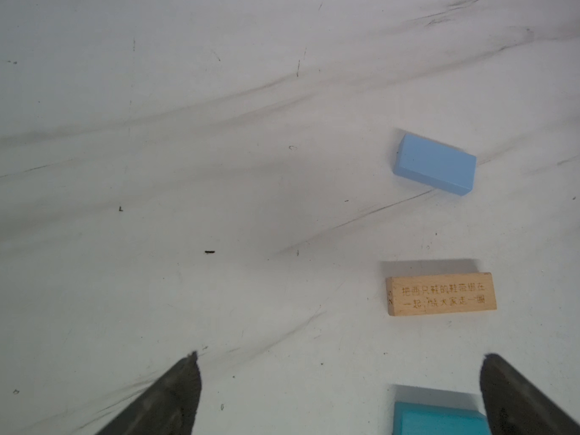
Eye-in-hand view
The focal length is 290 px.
[request] camera view, up or down, to get the fingers pointed at the teal block @ (432, 431)
[reply] down
[request] Compute the distance along the gripper's forward axis from the finger tips to the light blue rectangular block @ (432, 163). Measure in inches.
[reply] 5.8
[request] Check the distance from my fingertips to the engraved tan block @ (449, 292). Measure in inches.
[reply] 5.2
[request] How much farther forward along the approach axis is the teal block @ (432, 431) than the fingertips in inches?
[reply] 1.4
[request] Relative to the gripper's current aim, how far over and up or down is the light blue rectangular block @ (432, 163) in inches? Use signs: + is right and down.
[reply] (+3.2, -0.6)
[request] Would lining up on the teal block @ (432, 431) mean heading right? Answer yes or no.
[reply] yes
